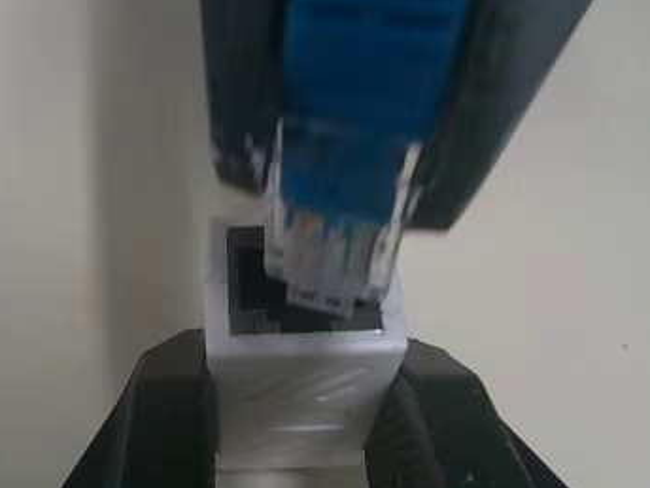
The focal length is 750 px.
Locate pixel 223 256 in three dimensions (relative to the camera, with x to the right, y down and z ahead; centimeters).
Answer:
(-1.1, 0.1, 8.1)

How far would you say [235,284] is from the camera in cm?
7.9

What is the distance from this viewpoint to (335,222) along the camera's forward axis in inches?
2.48

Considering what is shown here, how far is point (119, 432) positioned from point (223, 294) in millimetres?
18

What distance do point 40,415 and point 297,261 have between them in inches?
2.03

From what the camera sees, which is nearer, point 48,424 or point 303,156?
point 303,156

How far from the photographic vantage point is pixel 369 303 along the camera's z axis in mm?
78

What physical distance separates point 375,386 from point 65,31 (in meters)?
0.09

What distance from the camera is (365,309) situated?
0.258ft

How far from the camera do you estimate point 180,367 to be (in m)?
0.08

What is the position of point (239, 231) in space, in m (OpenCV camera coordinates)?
(-0.010, -0.001, 0.083)

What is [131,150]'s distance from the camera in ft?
0.39

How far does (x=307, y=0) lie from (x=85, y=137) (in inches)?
3.02

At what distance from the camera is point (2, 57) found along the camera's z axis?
4.89 inches

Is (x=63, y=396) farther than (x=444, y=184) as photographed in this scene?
Yes

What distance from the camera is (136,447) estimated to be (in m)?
0.07

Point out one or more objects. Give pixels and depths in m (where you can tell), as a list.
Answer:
- cable (359, 116)
- coupler (301, 364): 0.077 m
